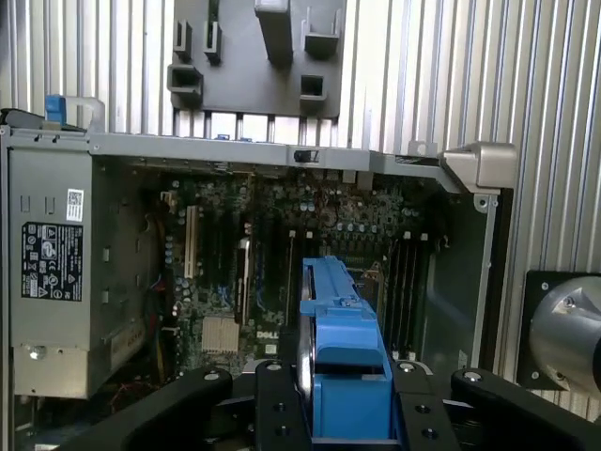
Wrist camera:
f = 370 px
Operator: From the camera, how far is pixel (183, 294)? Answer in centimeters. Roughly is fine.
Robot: It's roughly 46 centimeters from the lens.
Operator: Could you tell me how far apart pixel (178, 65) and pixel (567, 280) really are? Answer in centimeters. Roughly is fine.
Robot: approx 54 centimeters
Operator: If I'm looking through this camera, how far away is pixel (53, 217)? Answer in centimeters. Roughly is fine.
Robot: I'd estimate 30 centimeters.
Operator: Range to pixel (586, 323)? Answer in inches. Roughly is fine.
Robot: 17 inches.
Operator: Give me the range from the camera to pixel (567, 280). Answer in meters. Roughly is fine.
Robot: It's roughly 0.47 meters from the lens.
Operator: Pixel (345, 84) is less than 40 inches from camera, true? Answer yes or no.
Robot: yes
